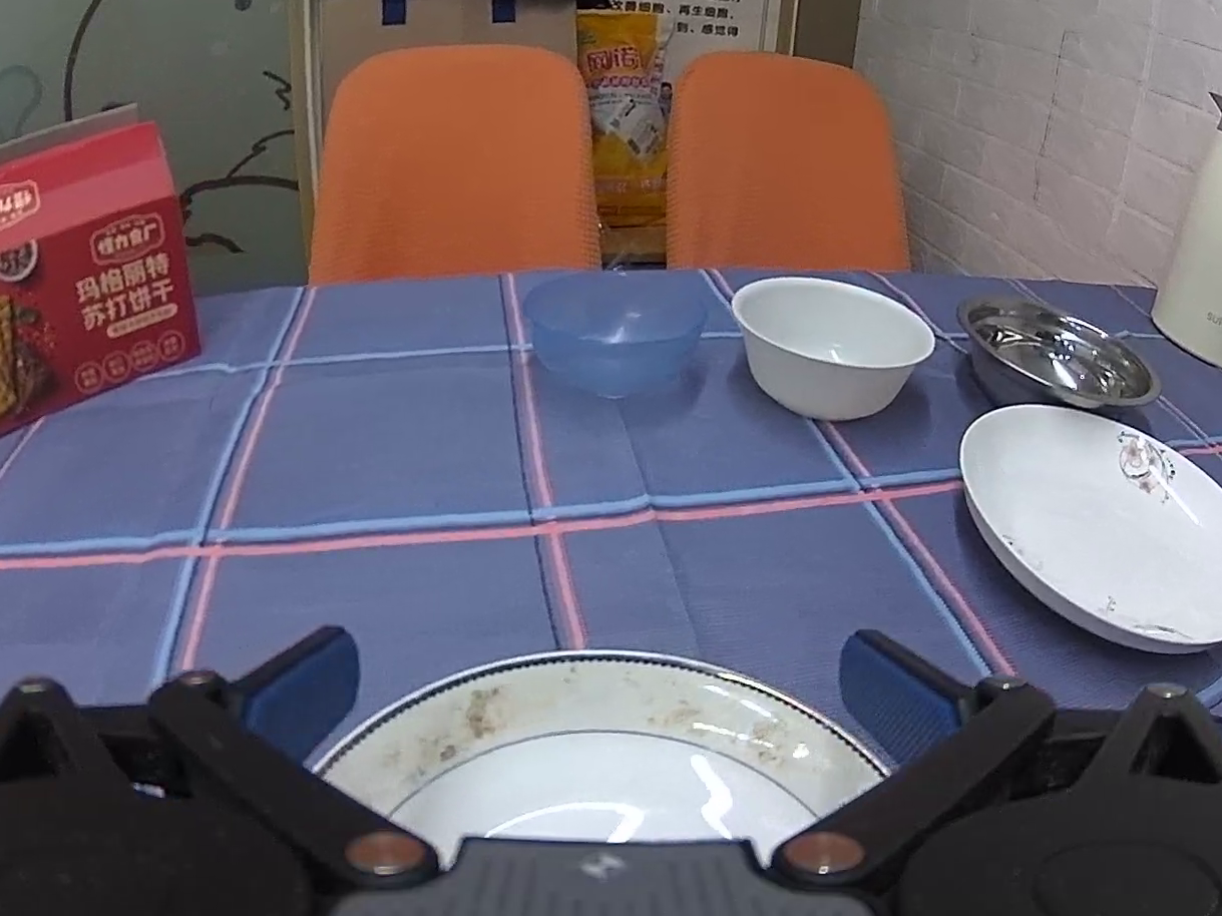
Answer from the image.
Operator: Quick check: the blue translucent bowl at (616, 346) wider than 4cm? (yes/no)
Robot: yes
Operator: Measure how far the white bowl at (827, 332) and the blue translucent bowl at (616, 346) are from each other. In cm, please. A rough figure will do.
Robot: Roughly 15cm.
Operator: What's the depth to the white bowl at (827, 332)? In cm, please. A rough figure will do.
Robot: Looks like 43cm.
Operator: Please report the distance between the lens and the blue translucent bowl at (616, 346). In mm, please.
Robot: Close to 362mm.
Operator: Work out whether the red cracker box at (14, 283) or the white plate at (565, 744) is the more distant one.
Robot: The red cracker box is further away.
